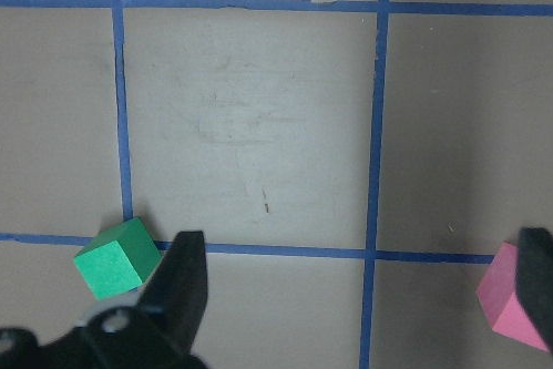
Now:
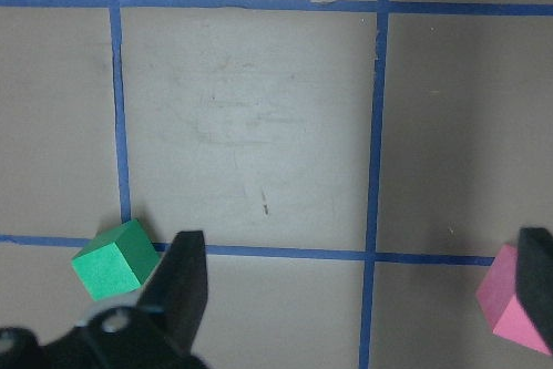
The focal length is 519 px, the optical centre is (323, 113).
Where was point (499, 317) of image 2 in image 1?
[498, 315]
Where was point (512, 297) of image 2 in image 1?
[512, 295]
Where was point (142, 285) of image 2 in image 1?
[143, 284]
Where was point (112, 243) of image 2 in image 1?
[114, 241]
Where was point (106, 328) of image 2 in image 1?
on the gripper
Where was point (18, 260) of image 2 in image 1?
[21, 259]
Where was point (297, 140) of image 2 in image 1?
[298, 139]
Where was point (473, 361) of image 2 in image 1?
[473, 360]
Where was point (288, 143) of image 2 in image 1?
[289, 142]
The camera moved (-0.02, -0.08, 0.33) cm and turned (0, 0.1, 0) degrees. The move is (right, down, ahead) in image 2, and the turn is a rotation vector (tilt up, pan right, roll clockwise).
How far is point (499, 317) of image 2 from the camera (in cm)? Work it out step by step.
Match in image 1: (498, 315)
Lens distortion: small
Corrected for the turn = (498, 315) rotated by (0, -0.1, 0) degrees = (497, 315)
Shift in x = 497 - 499 = -2 px, too small to triangulate
Estimated depth ~ 44.7 cm
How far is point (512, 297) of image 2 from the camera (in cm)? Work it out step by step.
Match in image 1: (512, 295)
Lens distortion: small
Corrected for the turn = (512, 295) rotated by (0, -0.1, 0) degrees = (511, 295)
Shift in y = 295 - 297 = -2 px, too small to triangulate
Estimated depth ~ 44.1 cm
